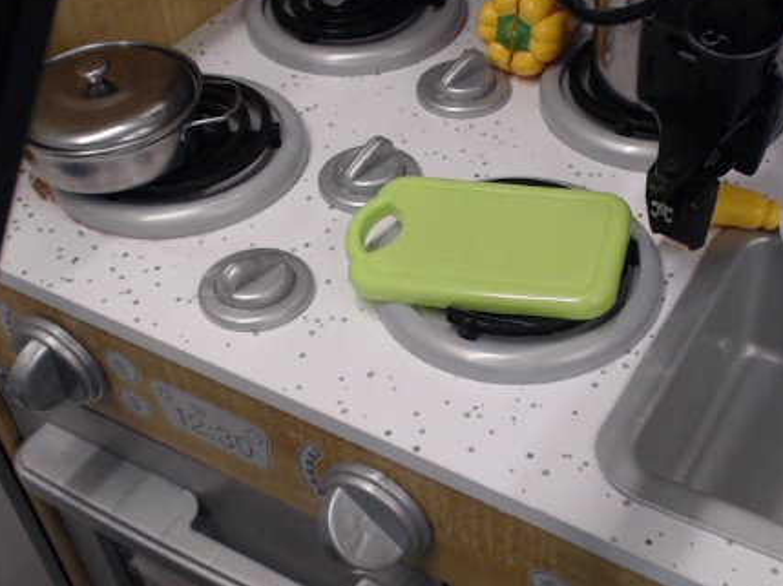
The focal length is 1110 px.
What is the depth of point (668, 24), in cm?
44.8
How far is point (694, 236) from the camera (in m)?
0.503
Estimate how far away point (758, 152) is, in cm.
53.3
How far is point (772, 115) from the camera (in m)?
0.516
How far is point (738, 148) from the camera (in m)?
0.539
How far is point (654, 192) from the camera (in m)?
0.491
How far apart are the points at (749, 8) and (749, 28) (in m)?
0.009
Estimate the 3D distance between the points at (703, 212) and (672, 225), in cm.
3.1
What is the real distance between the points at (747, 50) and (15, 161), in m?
0.330
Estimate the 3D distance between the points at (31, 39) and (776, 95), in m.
0.402
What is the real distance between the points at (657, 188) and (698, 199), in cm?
2.0
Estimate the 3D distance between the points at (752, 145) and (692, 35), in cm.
10.5
